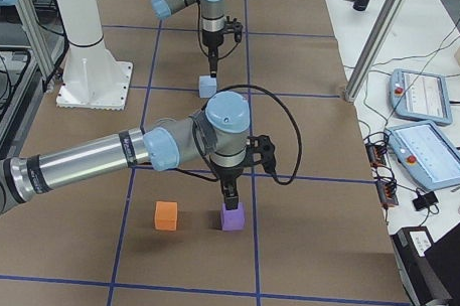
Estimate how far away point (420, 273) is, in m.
1.08
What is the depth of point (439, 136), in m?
1.44
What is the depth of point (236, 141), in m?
0.68
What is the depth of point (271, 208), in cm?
115.7
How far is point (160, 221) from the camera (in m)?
1.09
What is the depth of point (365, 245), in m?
1.09
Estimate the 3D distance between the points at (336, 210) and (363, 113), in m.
0.60
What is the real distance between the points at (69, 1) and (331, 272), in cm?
111.4
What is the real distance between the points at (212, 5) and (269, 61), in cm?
49.8
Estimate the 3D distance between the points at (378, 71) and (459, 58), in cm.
38.7
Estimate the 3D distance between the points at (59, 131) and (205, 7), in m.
0.66
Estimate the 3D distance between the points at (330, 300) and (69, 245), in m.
0.74
